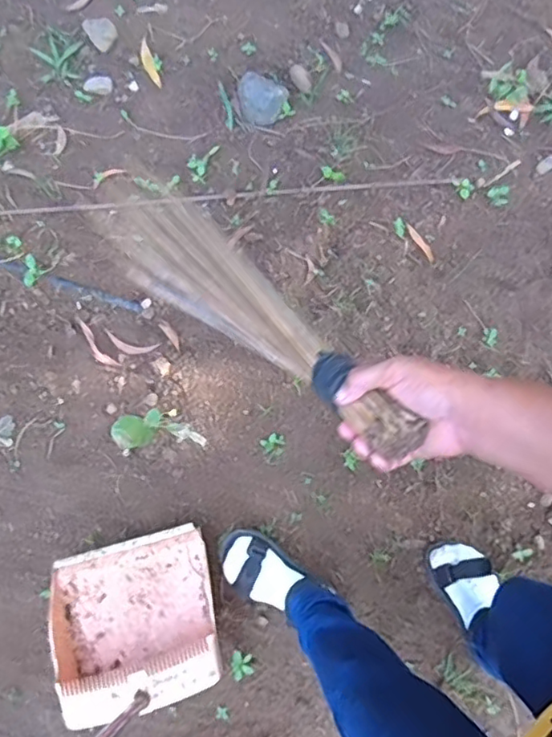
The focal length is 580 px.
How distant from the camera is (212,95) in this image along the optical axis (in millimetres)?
1414

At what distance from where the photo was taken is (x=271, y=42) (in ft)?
4.647

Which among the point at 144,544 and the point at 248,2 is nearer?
the point at 144,544

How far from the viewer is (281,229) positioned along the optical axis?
1.320 m

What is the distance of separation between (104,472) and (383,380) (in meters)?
0.850

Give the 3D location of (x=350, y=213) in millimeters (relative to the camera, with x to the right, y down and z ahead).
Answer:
(172, -360, 1345)

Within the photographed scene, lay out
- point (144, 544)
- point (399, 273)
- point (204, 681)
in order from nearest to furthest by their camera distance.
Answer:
1. point (204, 681)
2. point (144, 544)
3. point (399, 273)

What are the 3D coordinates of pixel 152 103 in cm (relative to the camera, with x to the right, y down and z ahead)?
(-30.5, -65.5, 142.8)

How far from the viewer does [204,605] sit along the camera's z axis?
3.388 feet

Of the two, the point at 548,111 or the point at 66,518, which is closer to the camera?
the point at 66,518

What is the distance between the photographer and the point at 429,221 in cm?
135.4

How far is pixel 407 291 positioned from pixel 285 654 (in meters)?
0.771

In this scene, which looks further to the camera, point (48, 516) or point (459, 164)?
point (459, 164)

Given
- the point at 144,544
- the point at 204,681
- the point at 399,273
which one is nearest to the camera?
the point at 204,681

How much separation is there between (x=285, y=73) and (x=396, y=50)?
284 mm

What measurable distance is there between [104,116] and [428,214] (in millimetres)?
822

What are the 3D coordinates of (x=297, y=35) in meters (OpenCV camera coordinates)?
(0.053, -0.820, 1.419)

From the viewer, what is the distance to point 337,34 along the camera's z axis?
142.3 cm

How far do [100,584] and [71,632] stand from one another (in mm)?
85

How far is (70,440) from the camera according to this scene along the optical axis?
1164 millimetres

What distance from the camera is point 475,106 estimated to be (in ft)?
4.611

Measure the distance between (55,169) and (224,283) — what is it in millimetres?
972

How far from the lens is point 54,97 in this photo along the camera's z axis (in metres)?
1.417
